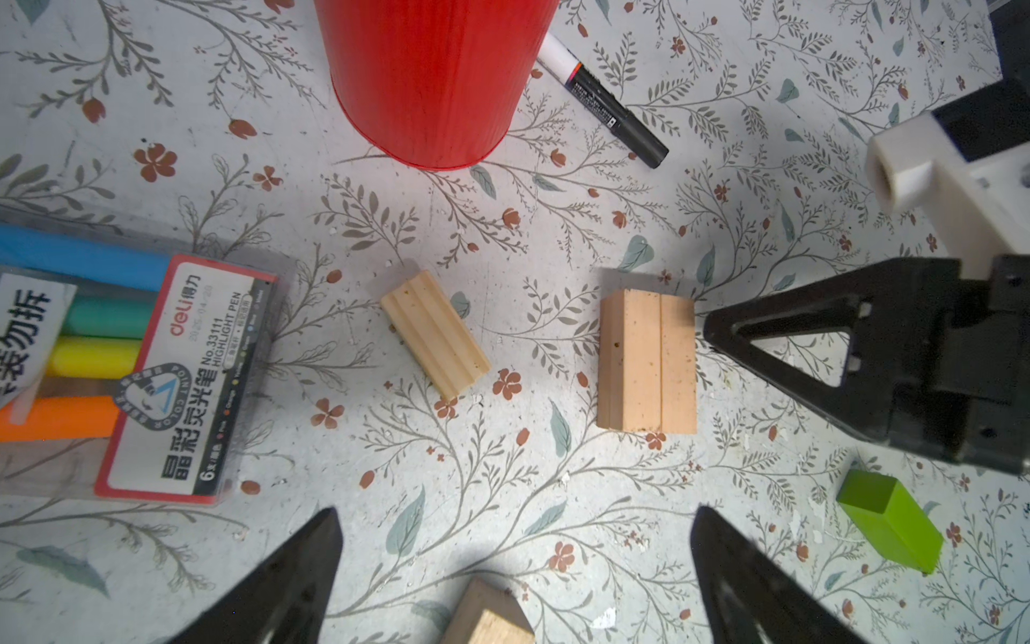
- Reading the photo row by row from the top, which of the grooved block located at (424, 316) or the black marker located at (556, 57) would you reach first?
- The black marker.
- Cropping in from just one edge, from which edge, top or bottom, would the grooved block located at (424, 316) survive longer than the black marker located at (556, 57)?
- Top.
